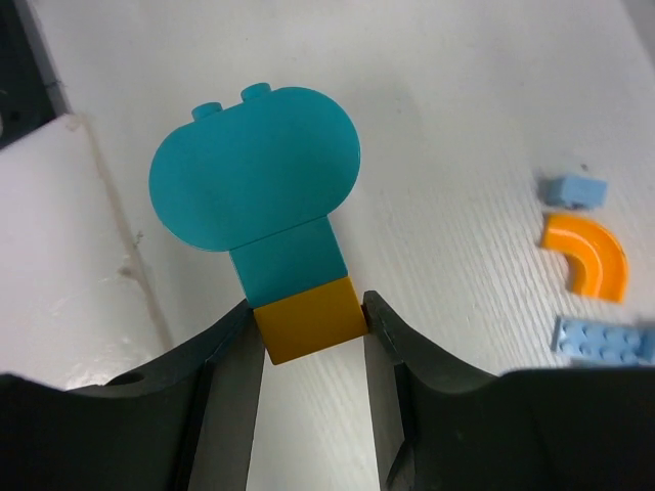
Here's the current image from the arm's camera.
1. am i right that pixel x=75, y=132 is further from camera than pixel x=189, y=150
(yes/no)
Yes.
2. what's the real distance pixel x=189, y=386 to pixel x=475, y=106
Around 16.1cm.
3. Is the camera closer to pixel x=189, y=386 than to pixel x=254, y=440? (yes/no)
Yes.
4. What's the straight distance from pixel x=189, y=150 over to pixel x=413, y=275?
Around 11.0cm.
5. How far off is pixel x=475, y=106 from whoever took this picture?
Around 17.4cm.
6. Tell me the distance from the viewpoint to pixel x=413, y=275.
Around 18.1cm.
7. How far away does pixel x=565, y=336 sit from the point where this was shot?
Around 16.8cm.
